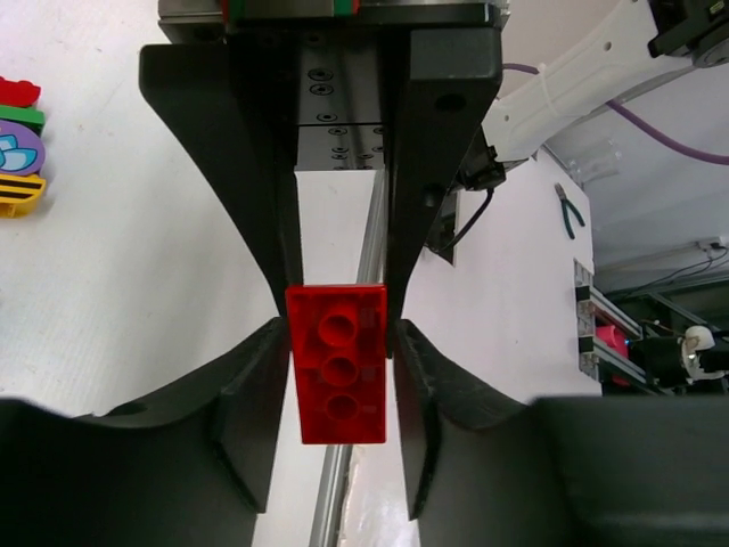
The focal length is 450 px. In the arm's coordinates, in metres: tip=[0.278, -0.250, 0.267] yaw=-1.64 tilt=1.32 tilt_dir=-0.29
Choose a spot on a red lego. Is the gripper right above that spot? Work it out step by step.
Red lego: pixel (337, 324)
Going straight down, the gripper lands at: (339, 328)
Error right in the picture ≈ 0.000 m
Error up in the picture ≈ 0.001 m
Picture right, in the arm's axes = (cos(yaw), sin(yaw)) = (cos(-1.64), sin(-1.64)) = (-0.069, -0.998)
Picture up, in the arm's axes = (-sin(yaw), cos(yaw)) = (0.998, -0.069)
Move = error right × picture right + error up × picture up = 0.000 × (-0.069, -0.998) + 0.001 × (0.998, -0.069) = (0.001, 0.000) m
Goal = tip + move = (0.278, -0.250) + (0.001, 0.000) = (0.279, -0.250) m
Distance to move = √(0.001² + 0.000²) = 0.001 m
Lined up (within 0.02 m)? 0.001 < 0.02, so yes
